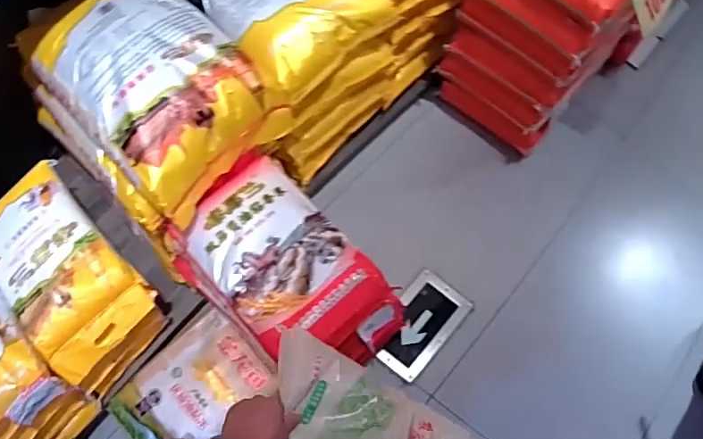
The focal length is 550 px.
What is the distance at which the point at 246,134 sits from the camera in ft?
3.74

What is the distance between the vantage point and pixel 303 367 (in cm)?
76.2

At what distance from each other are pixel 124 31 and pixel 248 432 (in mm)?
838

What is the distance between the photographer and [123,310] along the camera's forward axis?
44.76 inches

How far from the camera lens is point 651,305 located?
4.962 ft

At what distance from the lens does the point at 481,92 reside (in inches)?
63.64

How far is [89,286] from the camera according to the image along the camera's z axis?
1106 mm

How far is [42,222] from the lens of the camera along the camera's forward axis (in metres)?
1.13

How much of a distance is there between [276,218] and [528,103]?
827mm

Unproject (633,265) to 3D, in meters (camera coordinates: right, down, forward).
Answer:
(0.899, 0.143, 1.592)

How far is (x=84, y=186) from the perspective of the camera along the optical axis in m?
1.56

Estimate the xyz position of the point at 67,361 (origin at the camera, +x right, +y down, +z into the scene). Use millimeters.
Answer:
(-646, 306, 1086)

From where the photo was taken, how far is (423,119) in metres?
1.76

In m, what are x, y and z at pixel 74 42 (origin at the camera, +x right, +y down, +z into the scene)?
(-0.605, -0.376, 1.027)
